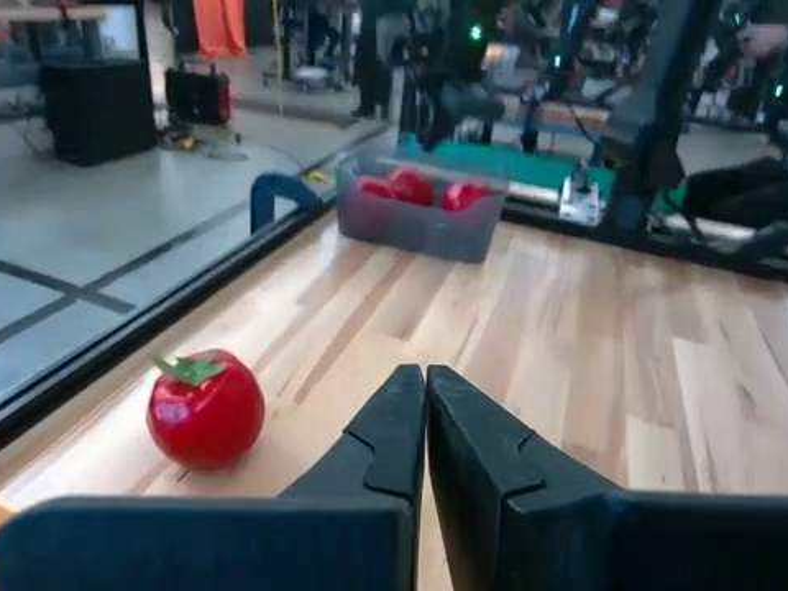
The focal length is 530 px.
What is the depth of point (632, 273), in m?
0.614
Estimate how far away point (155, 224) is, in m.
2.728
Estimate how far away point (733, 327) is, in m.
0.528
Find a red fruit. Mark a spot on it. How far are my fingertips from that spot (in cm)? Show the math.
Where the fingertips would meet: pixel (428, 392), depth ≈ 11.0 cm
Red fruit: pixel (204, 407), depth ≈ 28.9 cm
Ahead = object depth − fingertip depth = 28.9 − 11.0 = 17.9 cm
Right of the fingertips ≈ -10.5 cm
Down from the fingertips ≈ 4.0 cm
Straight-line distance = √(ahead² + right² + down²) = √(17.9² + (-10.5)² + 4.0²) = 21.1 cm
